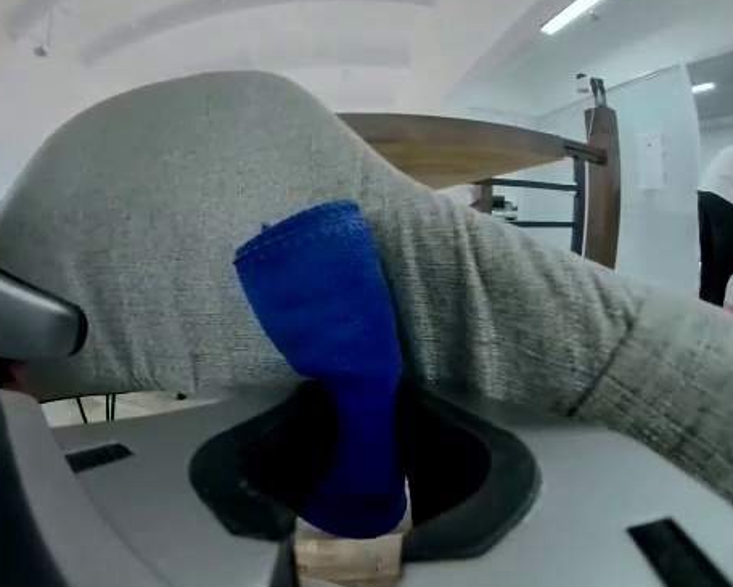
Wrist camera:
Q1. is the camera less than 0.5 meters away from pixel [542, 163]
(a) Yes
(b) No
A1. a

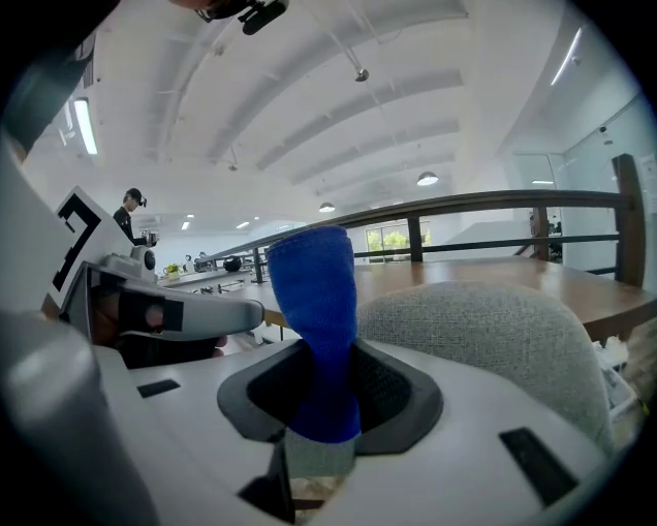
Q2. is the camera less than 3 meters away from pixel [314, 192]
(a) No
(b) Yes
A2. a

